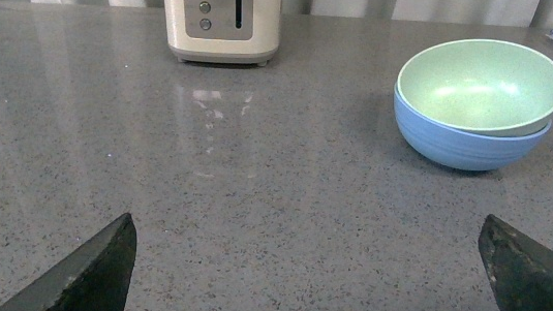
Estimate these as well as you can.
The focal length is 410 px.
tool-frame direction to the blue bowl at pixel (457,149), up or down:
down
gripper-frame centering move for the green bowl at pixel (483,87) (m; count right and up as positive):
+0.21, -0.09
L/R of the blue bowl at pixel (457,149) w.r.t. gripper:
right
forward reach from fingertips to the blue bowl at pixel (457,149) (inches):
8
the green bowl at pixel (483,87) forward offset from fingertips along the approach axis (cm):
31
